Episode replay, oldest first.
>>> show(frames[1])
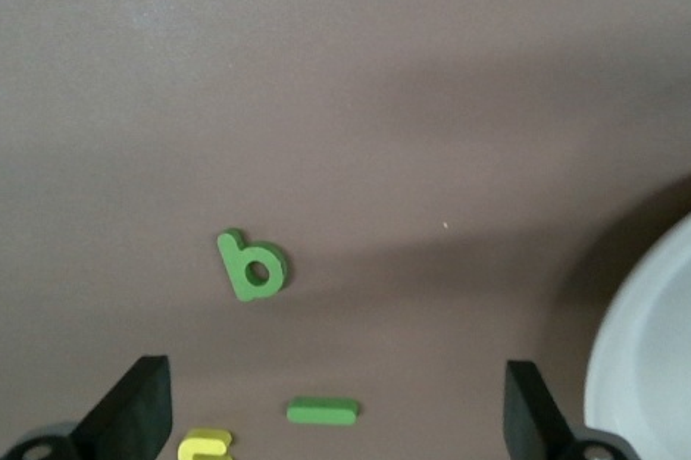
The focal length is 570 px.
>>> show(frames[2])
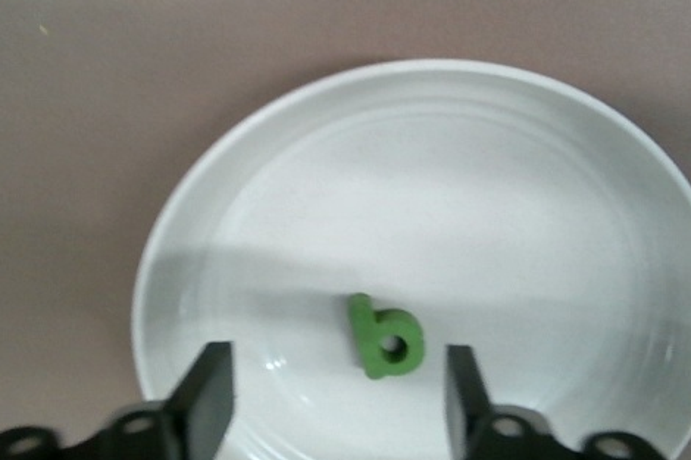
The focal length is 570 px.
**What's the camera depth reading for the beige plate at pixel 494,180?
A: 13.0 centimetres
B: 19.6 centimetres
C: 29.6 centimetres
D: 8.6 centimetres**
B

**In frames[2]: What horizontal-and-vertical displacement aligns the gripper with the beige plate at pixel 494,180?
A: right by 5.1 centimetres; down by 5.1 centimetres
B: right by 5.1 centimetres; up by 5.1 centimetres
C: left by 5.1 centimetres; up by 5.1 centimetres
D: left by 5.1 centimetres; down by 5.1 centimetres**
B

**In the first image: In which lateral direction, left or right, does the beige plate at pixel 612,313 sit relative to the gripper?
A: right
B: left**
A

